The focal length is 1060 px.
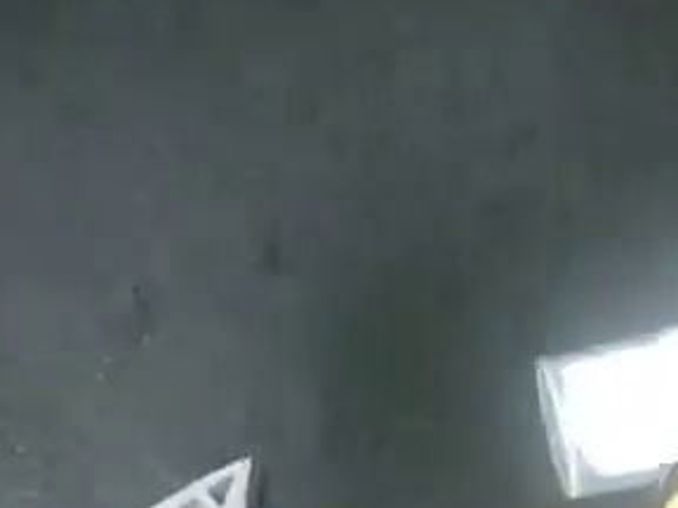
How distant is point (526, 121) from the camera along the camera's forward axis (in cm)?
16.8

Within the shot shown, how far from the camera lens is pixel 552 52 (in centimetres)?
16.8

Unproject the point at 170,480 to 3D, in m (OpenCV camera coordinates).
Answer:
(-0.027, 0.036, 0.169)

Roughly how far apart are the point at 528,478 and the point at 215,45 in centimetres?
8.4

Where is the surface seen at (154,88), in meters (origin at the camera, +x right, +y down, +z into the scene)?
(-0.029, -0.026, 0.172)

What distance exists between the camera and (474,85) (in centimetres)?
16.9

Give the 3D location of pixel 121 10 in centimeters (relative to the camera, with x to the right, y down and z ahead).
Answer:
(-3.4, -3.8, 17.3)

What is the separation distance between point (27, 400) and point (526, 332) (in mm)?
80

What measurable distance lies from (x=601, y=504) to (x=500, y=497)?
0.02 metres

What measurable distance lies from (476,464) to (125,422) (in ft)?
0.18

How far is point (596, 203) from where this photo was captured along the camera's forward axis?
6.58 inches

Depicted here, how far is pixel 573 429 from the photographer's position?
162mm

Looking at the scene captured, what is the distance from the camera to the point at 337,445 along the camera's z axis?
16.8cm

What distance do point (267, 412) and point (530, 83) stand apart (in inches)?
2.63

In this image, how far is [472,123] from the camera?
0.17 meters

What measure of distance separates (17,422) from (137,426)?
0.75 inches

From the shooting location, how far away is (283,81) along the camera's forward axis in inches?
6.73

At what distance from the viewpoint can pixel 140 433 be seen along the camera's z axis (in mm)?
170
